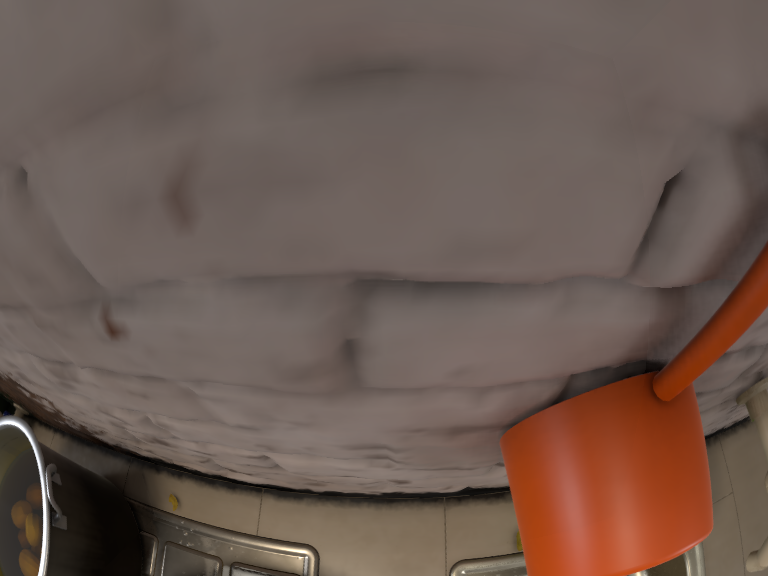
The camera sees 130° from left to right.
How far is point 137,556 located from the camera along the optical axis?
1.079 ft

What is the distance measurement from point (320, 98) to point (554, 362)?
14.3cm

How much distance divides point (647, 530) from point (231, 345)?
214mm

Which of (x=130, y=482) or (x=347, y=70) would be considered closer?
(x=347, y=70)

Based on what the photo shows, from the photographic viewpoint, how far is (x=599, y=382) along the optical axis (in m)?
0.16

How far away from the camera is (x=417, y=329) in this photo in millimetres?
125

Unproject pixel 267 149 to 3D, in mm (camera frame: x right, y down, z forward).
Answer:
(-27, -32, 72)

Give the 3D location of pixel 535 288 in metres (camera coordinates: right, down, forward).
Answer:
(0.055, 0.000, 0.115)

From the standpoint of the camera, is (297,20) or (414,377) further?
(414,377)

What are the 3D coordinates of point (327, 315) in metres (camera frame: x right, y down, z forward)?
(-0.021, 0.010, 0.122)

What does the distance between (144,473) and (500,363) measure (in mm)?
671

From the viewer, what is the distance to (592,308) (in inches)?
4.67

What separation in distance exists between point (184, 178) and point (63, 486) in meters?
0.54

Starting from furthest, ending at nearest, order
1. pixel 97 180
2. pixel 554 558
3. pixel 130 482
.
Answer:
pixel 130 482, pixel 554 558, pixel 97 180

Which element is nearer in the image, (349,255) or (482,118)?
(482,118)

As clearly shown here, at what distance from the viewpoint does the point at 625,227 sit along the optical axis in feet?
0.28

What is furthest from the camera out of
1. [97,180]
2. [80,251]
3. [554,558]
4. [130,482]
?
[130,482]

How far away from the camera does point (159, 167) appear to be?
75 mm

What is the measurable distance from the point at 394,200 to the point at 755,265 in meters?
0.14

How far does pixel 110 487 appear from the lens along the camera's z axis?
39.3 centimetres

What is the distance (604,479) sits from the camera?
0.411 ft

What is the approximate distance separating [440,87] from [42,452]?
62.5cm

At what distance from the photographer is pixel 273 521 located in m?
0.42
